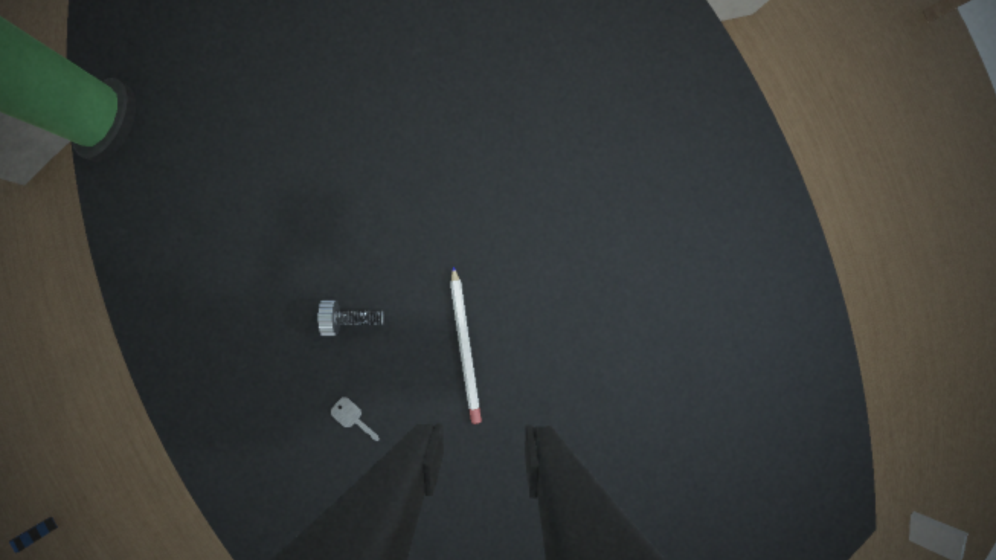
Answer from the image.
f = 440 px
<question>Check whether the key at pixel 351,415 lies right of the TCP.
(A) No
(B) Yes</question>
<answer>(A) No</answer>
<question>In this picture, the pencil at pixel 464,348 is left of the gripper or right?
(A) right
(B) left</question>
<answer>(B) left</answer>
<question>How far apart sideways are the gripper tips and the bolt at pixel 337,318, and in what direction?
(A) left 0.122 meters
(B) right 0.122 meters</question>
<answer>(A) left 0.122 meters</answer>
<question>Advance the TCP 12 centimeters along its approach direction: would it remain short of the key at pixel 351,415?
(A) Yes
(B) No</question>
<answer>(A) Yes</answer>
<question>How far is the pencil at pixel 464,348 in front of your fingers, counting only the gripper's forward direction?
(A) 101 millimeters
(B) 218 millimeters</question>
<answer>(B) 218 millimeters</answer>
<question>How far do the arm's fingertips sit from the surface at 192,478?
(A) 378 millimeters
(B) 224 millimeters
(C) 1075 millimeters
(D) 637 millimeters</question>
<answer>(A) 378 millimeters</answer>
